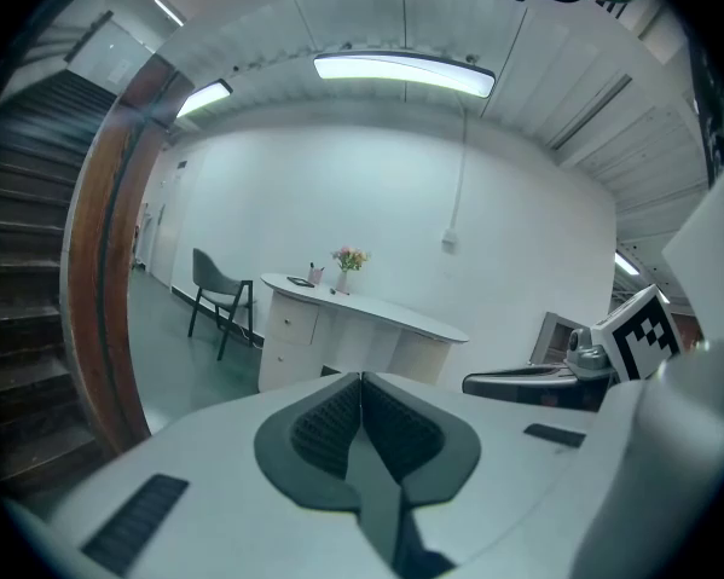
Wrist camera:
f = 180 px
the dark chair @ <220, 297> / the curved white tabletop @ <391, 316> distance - 1.3 metres
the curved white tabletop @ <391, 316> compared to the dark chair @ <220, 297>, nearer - The curved white tabletop
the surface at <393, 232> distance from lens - 1.3 metres
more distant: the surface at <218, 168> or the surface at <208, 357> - The surface at <218, 168>
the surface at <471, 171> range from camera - 1.2 metres
